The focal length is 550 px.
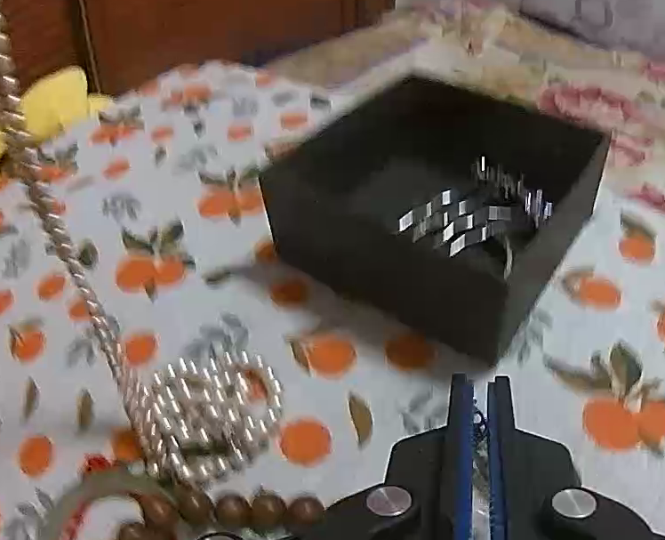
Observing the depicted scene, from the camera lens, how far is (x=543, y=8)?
73.18 inches

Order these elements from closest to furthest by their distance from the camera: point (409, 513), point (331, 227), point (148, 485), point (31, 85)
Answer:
point (409, 513), point (148, 485), point (331, 227), point (31, 85)

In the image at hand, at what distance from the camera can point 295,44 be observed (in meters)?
1.172

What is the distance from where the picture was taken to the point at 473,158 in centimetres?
30.9

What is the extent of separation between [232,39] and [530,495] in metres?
1.173

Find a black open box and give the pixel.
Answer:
(434, 202)

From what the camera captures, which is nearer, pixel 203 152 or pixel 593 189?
pixel 593 189

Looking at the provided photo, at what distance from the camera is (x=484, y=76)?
1099mm

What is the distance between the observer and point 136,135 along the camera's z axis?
0.409 m

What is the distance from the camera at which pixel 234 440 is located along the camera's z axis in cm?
20.8

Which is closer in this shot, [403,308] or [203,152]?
[403,308]

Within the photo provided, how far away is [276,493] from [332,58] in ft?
3.308

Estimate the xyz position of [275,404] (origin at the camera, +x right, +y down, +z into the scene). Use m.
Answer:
(-0.026, 0.056, 0.227)

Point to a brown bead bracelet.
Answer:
(188,518)

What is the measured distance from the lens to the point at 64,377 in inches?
9.78

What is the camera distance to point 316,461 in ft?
0.676

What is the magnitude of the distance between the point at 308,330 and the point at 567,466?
0.175 m

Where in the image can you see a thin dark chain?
(477, 433)

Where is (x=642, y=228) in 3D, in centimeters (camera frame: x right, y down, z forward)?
(17.4, -2.4, 27.4)

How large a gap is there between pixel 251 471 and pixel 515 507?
0.149 meters

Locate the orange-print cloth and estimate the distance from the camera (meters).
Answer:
(305,442), 0.212 meters

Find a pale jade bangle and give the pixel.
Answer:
(78,535)
